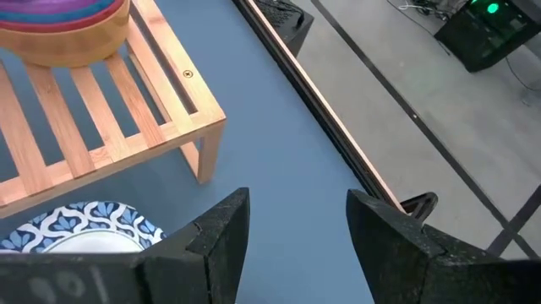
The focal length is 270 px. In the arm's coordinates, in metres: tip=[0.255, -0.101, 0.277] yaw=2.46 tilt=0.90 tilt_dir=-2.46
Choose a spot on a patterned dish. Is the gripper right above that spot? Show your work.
Patterned dish: at (106, 219)
Spot straight below the gripper: (230, 272)
Offset right in the picture ≈ -0.151 m
Offset up in the picture ≈ 0.048 m
Picture right, in the arm's axes = (cos(yaw), sin(yaw)) = (cos(2.46), sin(2.46)) = (-0.777, 0.630)
Picture up, in the arm's axes = (-sin(yaw), cos(yaw)) = (-0.630, -0.777)
Move = offset right × picture right + offset up × picture up = -0.151 × (-0.777, 0.630) + 0.048 × (-0.630, -0.777) = (0.087, -0.132) m
Goal = tip + move = (0.255, -0.101) + (0.087, -0.132) = (0.342, -0.233) m
Length of the move = √(0.087² + (-0.132)²) = 0.158 m
Lined up (within 0.02 m)? 0.158 ≥ 0.02, so no
